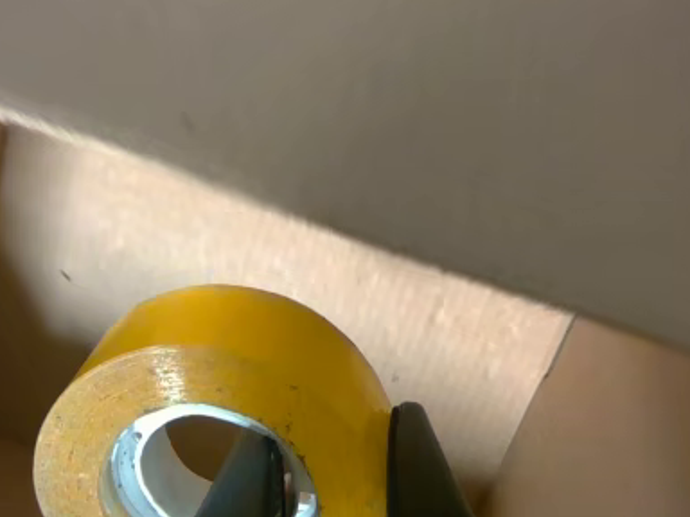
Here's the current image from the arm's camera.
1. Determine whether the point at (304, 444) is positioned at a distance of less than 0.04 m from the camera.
Nope
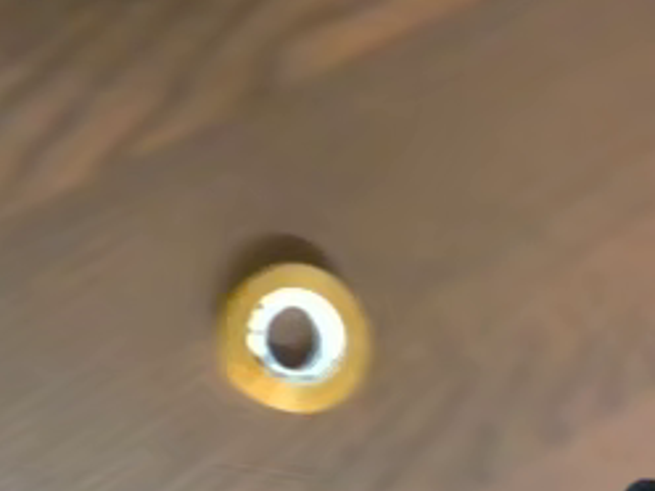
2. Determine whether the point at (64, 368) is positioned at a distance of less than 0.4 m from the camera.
Yep
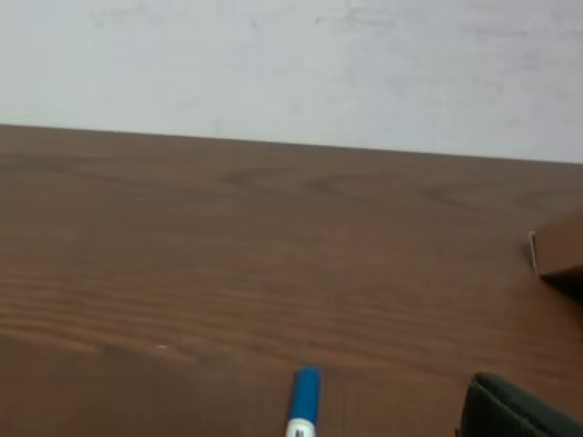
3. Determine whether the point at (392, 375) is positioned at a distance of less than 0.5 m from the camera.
Yep
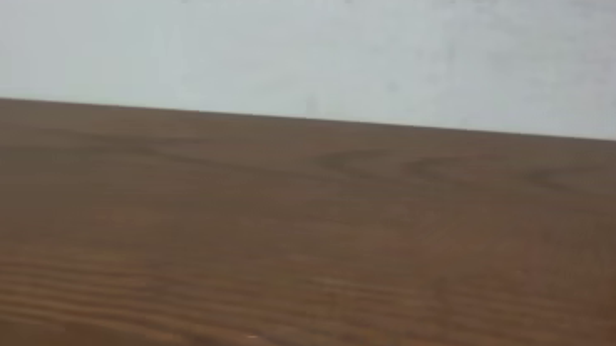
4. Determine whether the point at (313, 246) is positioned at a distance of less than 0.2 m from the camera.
Nope
